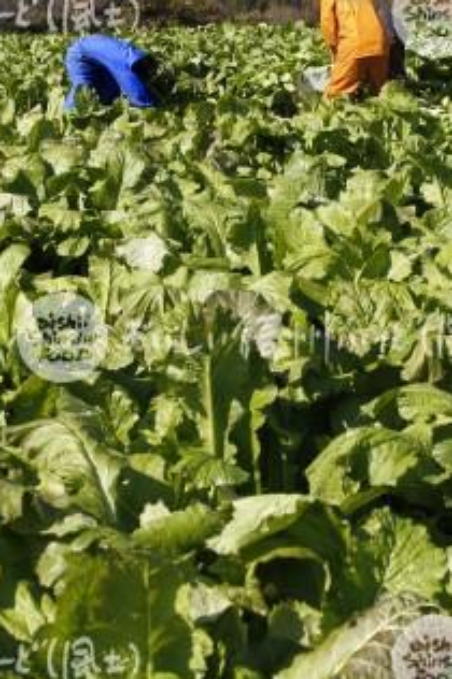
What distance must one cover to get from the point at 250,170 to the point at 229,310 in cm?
390

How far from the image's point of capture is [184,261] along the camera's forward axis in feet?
13.3

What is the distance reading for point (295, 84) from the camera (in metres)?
11.7

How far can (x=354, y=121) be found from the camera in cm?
798

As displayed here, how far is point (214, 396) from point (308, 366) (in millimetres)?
439

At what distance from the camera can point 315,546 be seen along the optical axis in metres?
2.14

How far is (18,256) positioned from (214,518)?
219 centimetres

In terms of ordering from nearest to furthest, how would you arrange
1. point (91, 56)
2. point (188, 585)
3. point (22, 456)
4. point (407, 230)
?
1. point (188, 585)
2. point (22, 456)
3. point (407, 230)
4. point (91, 56)

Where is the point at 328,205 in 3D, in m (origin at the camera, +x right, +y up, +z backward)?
(0.42, 0.55, -4.97)

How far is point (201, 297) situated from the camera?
3.65m

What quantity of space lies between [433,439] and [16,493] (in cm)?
98

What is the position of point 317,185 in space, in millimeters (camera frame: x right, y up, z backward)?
(414, 695, -5530)

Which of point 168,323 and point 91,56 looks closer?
point 168,323

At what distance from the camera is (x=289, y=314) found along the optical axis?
11.2 feet

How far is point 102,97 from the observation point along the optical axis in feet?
34.7

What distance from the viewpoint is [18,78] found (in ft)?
42.4

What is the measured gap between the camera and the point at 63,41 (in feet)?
66.4

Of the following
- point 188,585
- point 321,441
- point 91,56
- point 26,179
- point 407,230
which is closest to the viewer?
point 188,585

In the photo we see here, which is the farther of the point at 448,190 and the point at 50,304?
the point at 448,190

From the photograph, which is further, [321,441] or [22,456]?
[321,441]

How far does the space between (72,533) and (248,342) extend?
890 mm

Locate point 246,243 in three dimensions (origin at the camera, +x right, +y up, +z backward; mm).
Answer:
(74, 344, -4411)

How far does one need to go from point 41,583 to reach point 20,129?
21.5ft
